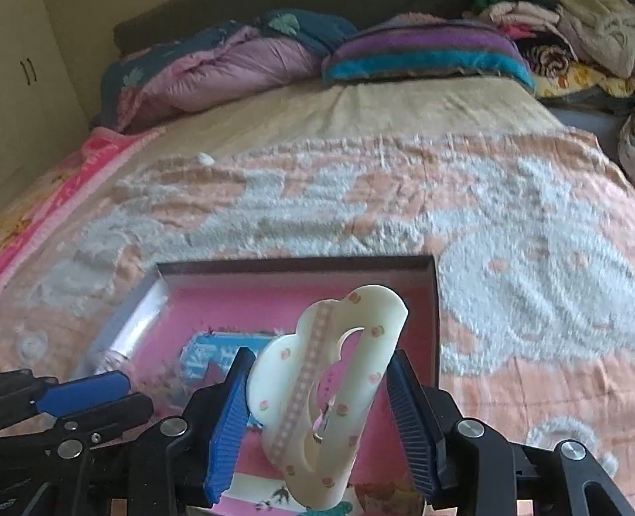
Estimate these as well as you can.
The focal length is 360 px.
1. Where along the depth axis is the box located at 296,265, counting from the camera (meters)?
0.337
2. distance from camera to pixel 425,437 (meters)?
0.074
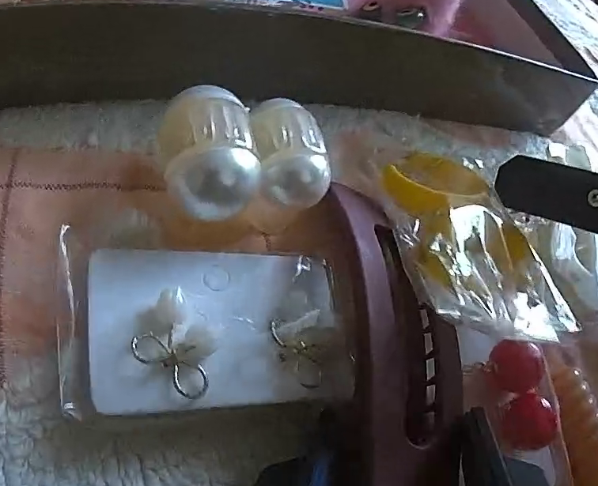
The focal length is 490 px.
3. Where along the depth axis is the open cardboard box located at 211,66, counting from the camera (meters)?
0.147
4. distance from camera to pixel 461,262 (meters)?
0.119
